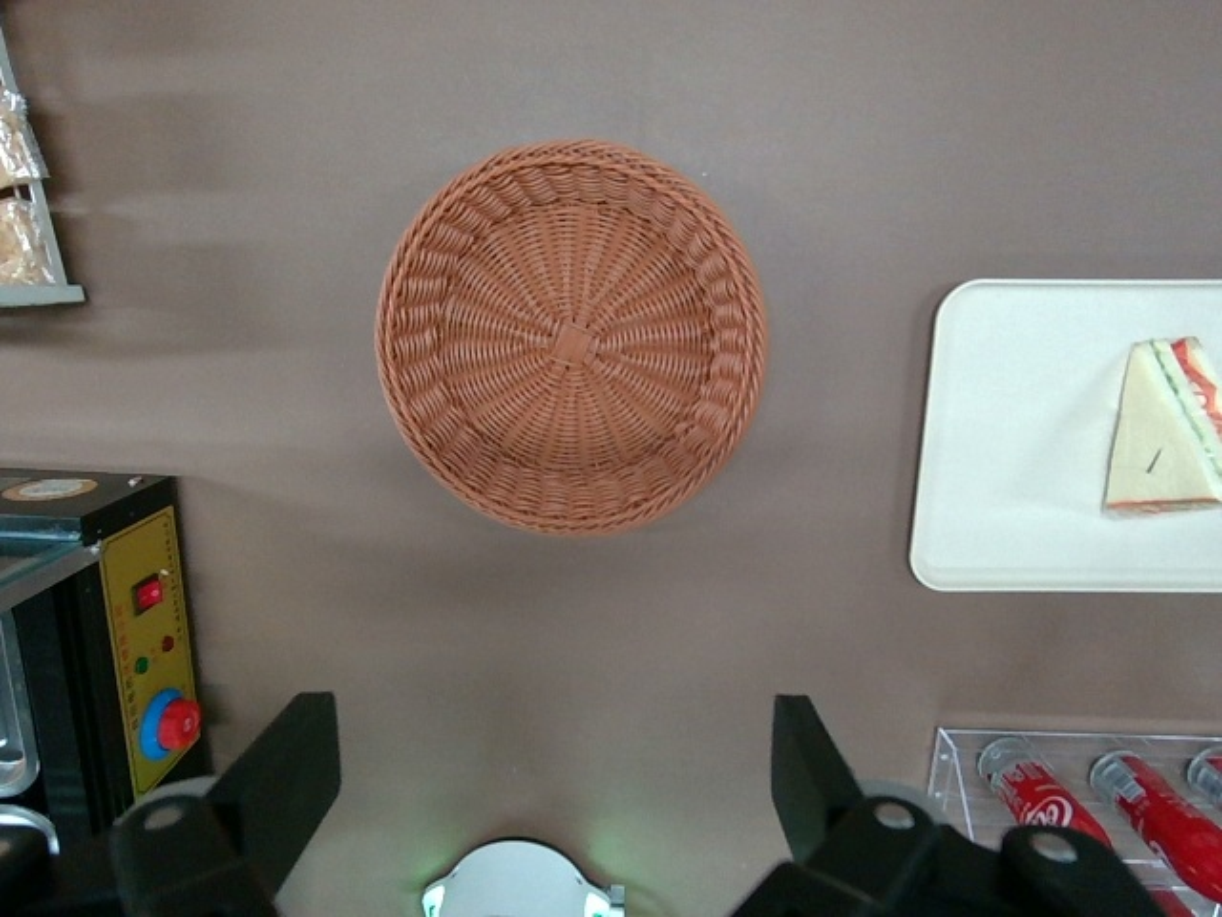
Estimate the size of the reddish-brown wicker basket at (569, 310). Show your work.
Physical span ≈ 28.9 cm
Opposite edges: (570, 142), (570, 532)
Apparent span = 532 - 142 = 390 px
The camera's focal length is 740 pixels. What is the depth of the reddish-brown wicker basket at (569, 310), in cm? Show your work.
Depth = focal length · physical span / apparent span = 740 · 28.9 / 390 = 54.8 cm
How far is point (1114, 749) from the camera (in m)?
0.691
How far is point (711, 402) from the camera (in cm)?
58.9
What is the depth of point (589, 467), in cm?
61.8
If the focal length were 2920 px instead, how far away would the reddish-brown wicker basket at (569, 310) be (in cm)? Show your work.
Depth = focal length · physical span / apparent span = 2920 · 28.9 / 390 = 216.4 cm
